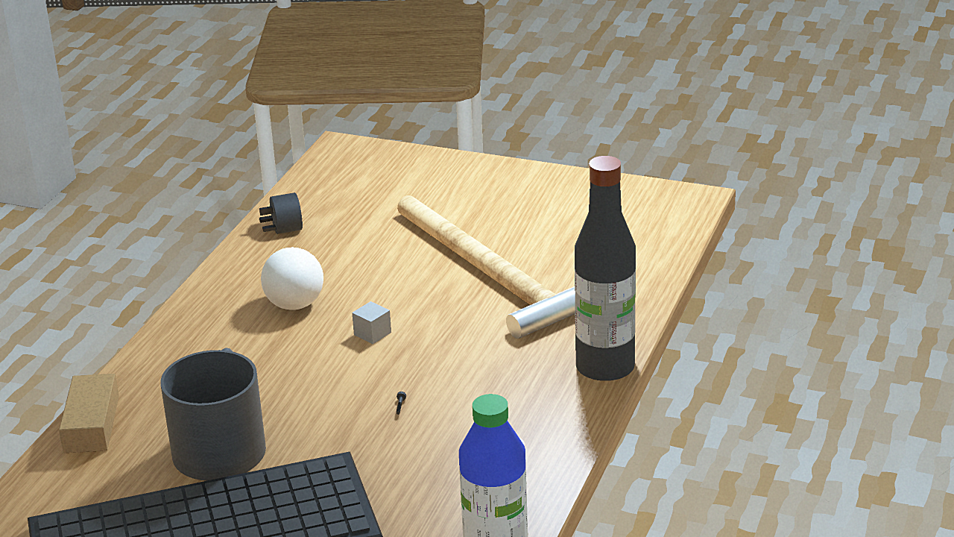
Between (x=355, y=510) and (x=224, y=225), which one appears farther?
(x=224, y=225)

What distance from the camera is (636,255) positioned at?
203.0 cm

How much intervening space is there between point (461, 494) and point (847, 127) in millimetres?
2784

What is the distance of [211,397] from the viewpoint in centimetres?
176.7

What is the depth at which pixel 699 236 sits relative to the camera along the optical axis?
2060mm

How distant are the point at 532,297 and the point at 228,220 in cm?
206.9

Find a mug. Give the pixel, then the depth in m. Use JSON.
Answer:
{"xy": [214, 426], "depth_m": 1.680}

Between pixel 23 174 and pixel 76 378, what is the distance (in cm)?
222.5

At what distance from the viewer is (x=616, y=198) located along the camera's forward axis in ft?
5.704

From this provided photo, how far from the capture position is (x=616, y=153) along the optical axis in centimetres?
410.1

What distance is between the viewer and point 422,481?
1.700m

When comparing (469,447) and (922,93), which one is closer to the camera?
(469,447)

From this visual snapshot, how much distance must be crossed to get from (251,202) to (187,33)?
943 mm

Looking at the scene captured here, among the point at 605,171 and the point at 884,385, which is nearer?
the point at 605,171

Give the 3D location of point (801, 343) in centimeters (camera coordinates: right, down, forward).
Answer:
(61.0, 14.1, 343.0)

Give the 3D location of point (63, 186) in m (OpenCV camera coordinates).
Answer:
(-0.917, -0.183, 4.045)

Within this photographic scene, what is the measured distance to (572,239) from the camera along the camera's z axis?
2.065 m

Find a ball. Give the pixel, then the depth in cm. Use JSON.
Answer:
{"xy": [291, 278], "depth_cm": 191.8}

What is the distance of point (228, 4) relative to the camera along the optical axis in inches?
193.08
